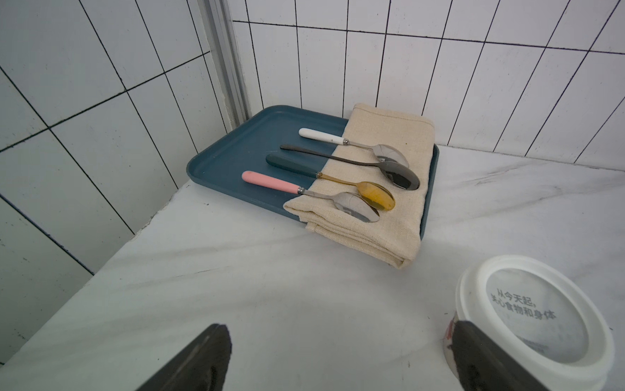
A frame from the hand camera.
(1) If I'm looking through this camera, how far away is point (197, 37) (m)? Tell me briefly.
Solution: The camera is separated from point (197, 37) by 0.377 m.
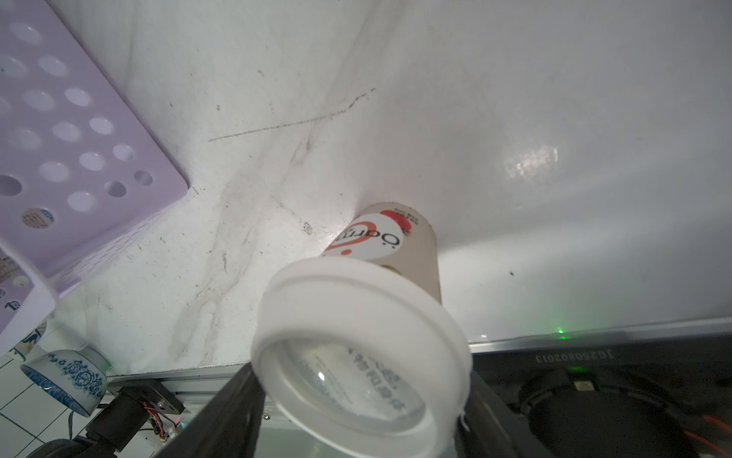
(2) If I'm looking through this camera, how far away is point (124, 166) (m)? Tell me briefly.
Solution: The camera is separated from point (124, 166) by 0.135 m.
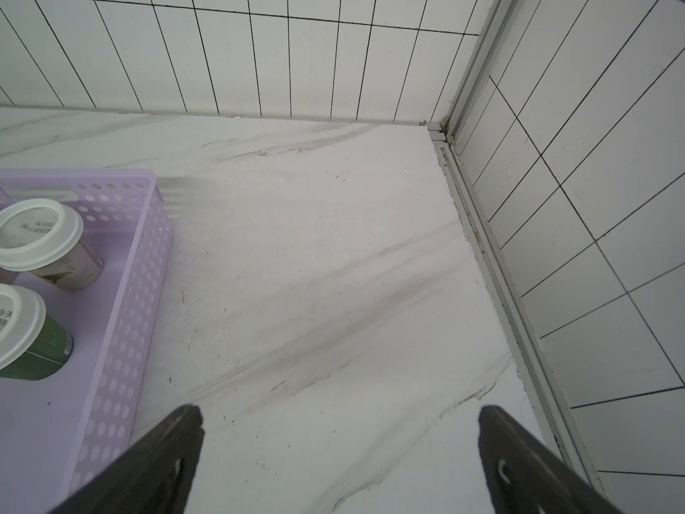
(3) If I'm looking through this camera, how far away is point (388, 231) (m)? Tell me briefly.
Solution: The camera is separated from point (388, 231) by 0.413 m.
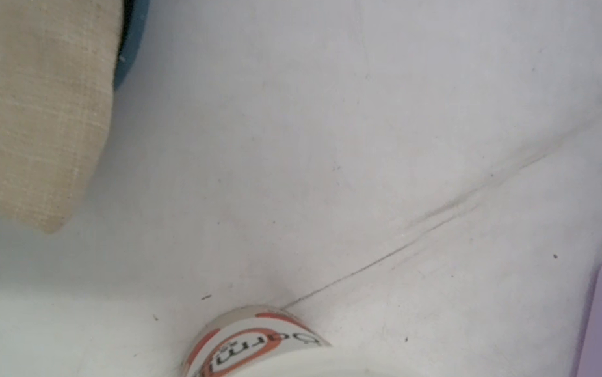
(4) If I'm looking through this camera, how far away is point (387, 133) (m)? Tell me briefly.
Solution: The camera is separated from point (387, 133) by 0.147 m.
